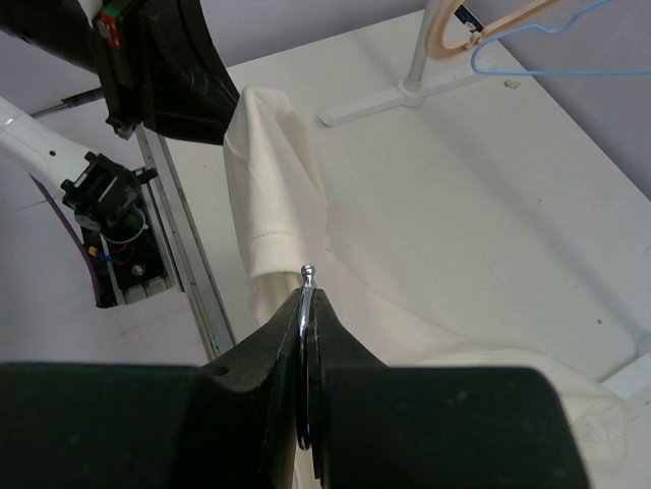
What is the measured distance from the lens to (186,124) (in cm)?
28.2

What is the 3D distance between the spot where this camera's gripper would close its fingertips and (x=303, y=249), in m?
0.057

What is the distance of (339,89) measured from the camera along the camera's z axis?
0.760m

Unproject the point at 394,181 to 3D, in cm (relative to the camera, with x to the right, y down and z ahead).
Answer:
(11.5, -11.5, 66.9)

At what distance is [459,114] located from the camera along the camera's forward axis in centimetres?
73.5

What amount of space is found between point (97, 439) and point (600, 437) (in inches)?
23.19

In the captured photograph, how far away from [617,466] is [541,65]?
27.07 inches

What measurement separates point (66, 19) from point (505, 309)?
22.74 inches

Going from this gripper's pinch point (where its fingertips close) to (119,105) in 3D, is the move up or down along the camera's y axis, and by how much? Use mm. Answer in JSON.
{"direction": "up", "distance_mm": 112}

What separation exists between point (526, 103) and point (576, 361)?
1.575 ft

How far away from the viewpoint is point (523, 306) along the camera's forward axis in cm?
57.5

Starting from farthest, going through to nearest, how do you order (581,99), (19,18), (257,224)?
(581,99) → (19,18) → (257,224)

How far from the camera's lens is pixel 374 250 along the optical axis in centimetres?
61.3

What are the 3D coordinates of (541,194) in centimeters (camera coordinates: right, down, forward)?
(36.0, -9.4, 66.1)

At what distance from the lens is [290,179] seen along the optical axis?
0.739 ft

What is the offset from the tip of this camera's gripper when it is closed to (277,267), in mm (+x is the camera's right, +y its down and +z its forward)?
(-17, -9, 41)

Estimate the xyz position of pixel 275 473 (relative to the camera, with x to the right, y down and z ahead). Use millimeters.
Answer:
(-9, 40, 71)

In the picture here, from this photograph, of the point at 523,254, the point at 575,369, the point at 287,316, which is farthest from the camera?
the point at 523,254

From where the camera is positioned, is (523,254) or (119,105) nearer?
(119,105)

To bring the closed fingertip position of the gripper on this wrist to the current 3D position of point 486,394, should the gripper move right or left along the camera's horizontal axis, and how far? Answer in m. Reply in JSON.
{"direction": "right", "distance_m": 0.019}

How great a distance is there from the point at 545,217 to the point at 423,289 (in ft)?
0.808

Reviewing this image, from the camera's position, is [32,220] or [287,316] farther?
[32,220]

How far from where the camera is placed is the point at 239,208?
218mm

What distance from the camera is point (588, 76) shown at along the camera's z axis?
69.1 centimetres

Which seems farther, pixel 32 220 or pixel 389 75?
pixel 389 75

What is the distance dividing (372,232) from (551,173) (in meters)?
0.335

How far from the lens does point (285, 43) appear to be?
0.831m
